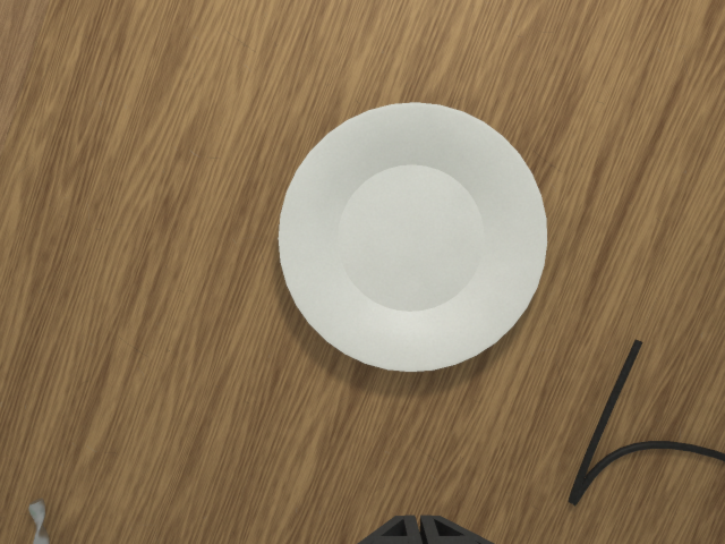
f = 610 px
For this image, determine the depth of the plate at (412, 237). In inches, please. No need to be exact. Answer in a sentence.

I'd say 16 inches.

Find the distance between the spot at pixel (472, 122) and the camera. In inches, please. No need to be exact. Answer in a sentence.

The depth is 15 inches.

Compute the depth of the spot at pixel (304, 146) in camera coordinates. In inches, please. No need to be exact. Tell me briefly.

16 inches, roughly.

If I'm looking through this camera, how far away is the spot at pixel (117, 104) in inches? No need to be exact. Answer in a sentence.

The spot at pixel (117, 104) sits about 16 inches away.

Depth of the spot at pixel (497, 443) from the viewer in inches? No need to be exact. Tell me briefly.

About 17 inches from the camera.

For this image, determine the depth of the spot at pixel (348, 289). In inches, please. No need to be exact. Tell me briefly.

Somewhere near 16 inches.

